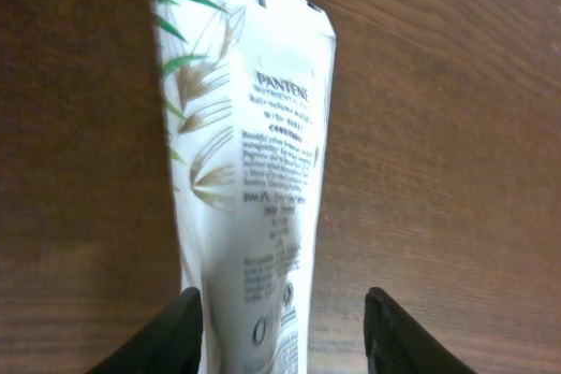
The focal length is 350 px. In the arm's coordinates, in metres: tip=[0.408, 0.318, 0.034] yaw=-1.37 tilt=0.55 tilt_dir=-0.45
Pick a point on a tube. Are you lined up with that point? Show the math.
Tube: pixel (246, 39)
Where the gripper would land: (264, 294)
Error right in the picture: about -0.003 m
Error up in the picture: about 0.082 m
Picture right, in the arm's axes = (cos(yaw), sin(yaw)) = (cos(-1.37), sin(-1.37)) = (0.199, -0.980)
Picture up, in the arm's axes = (-sin(yaw), cos(yaw)) = (0.980, 0.199)
Move = error right * picture right + error up * picture up = -0.003 * (0.199, -0.980) + 0.082 * (0.980, 0.199) = (0.080, 0.019) m
Goal = tip + move = (0.408, 0.318) + (0.080, 0.019) = (0.488, 0.337) m
Length of the move = sqrt(0.080^2 + 0.019^2) = 0.082 m
Lined up (within 0.02 m)? 0.082 >= 0.02, so no
